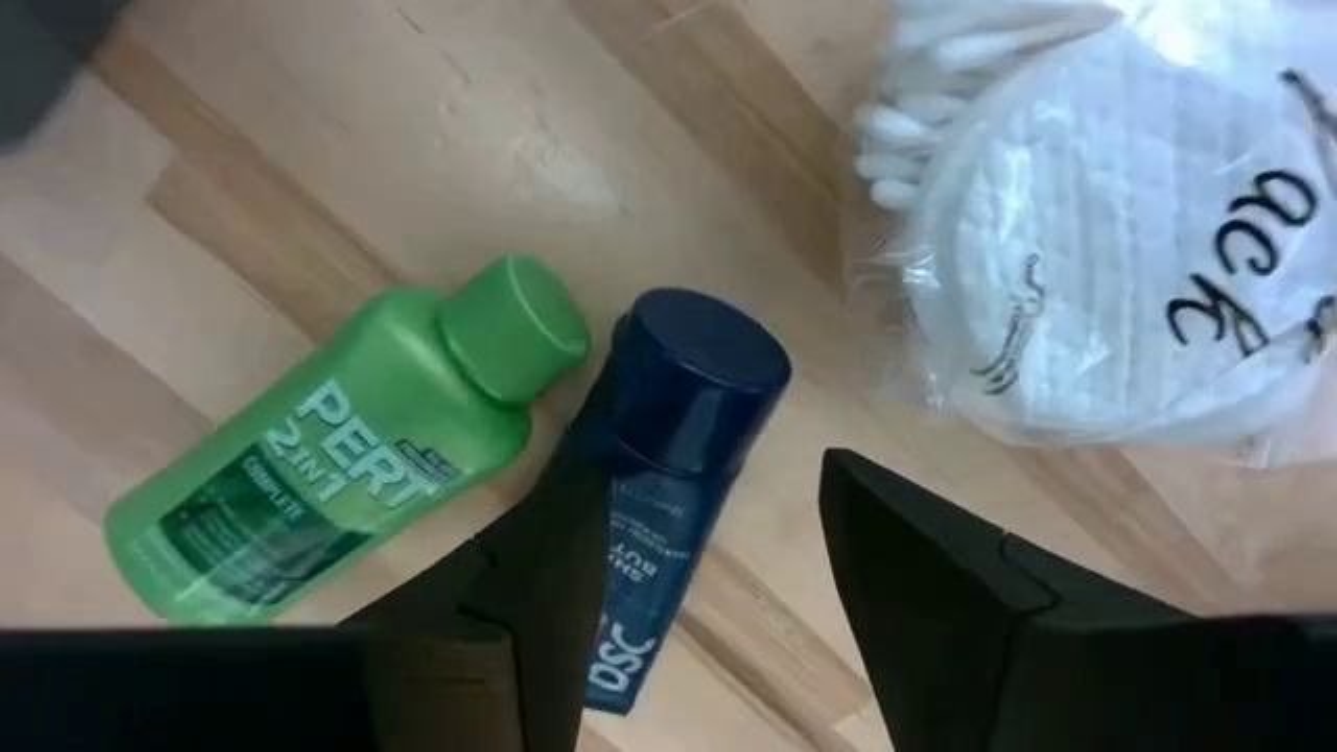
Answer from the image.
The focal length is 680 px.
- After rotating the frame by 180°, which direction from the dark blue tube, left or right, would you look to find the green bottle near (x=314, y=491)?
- right
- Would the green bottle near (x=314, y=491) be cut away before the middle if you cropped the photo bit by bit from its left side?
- yes
